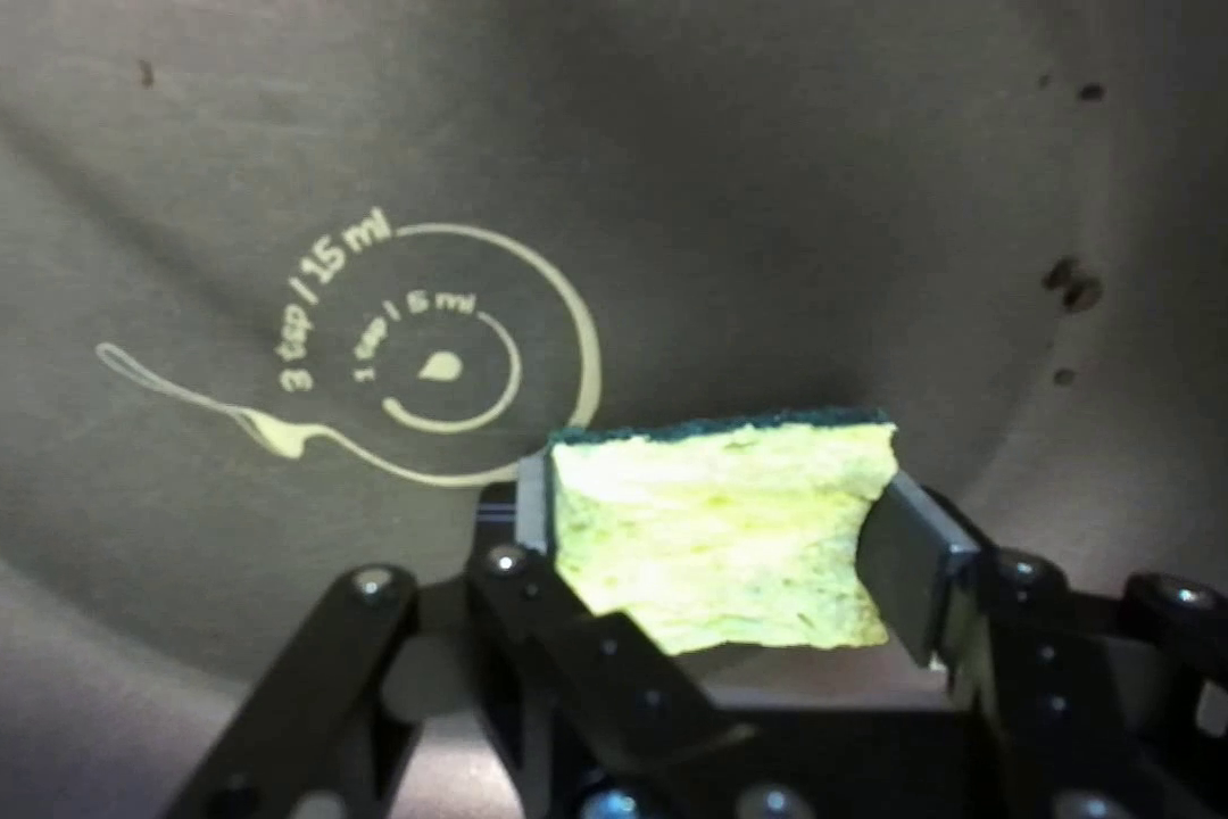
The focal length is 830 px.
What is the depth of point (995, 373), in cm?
15.3
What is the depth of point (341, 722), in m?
0.090
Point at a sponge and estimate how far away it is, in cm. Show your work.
Pixel: (721, 527)
Opposite edges: (721, 424), (730, 643)
Apparent span = √((730 - 721)² + (643 - 424)²) = 219 px
Actual span ≈ 4.3 cm
Distance = focal length × actual span / apparent span = 830 × 4.3 / 219 = 16.3 cm
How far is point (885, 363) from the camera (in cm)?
15.4
